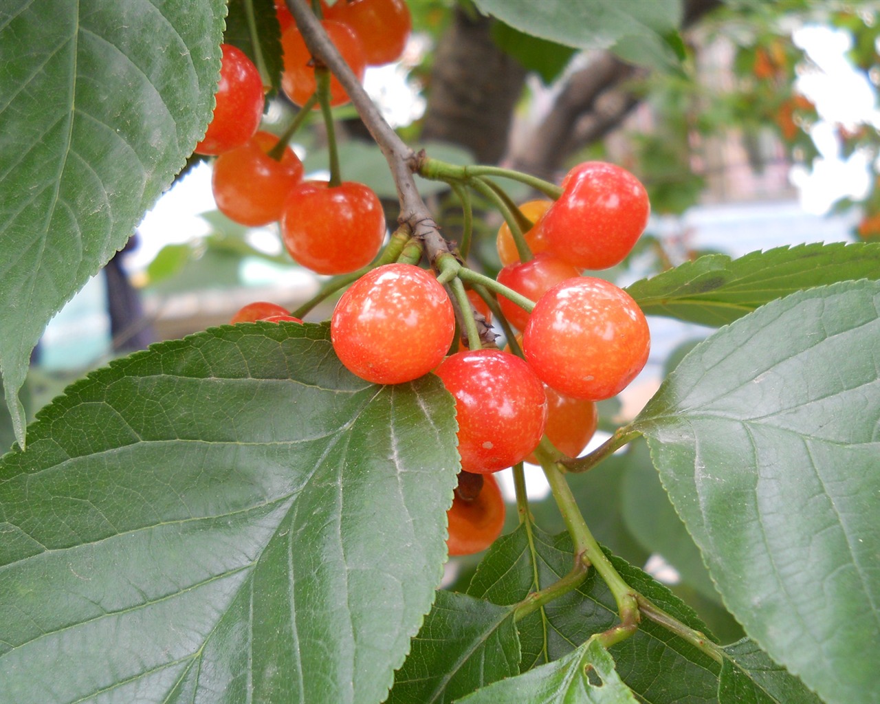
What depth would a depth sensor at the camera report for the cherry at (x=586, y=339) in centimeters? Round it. Around 17 cm.
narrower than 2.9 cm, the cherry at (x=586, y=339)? yes
